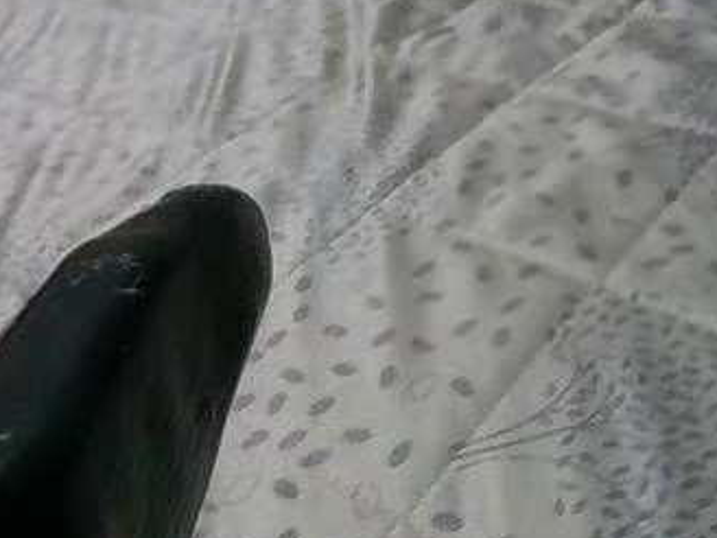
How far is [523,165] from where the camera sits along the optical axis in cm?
35.1

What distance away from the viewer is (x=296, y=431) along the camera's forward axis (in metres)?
0.272

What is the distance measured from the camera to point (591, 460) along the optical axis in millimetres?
240

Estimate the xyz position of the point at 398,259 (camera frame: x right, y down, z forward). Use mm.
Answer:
(15, -4, 322)

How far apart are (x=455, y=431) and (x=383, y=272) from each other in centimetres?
7.8

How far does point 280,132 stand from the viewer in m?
0.411

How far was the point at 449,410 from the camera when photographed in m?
0.264

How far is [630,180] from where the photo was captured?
1.079 feet

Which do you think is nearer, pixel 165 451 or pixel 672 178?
pixel 165 451

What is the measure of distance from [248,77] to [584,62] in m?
0.171

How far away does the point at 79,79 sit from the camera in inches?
19.62

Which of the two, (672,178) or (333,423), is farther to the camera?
(672,178)

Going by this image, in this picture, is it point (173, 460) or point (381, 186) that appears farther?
point (381, 186)

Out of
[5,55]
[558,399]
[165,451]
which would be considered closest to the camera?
[165,451]

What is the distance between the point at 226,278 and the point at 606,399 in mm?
184

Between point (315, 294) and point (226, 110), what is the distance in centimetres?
15.6

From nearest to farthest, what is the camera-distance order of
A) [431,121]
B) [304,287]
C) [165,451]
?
[165,451], [304,287], [431,121]

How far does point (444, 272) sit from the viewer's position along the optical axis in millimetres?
311

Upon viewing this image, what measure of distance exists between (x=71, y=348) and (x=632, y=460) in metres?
0.198

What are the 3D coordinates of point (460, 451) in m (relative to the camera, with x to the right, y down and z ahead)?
(0.029, 0.051, 0.252)

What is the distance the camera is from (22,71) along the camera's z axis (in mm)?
520

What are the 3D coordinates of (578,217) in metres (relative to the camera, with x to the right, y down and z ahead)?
(0.080, -0.018, 0.318)

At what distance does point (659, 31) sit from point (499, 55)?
81mm
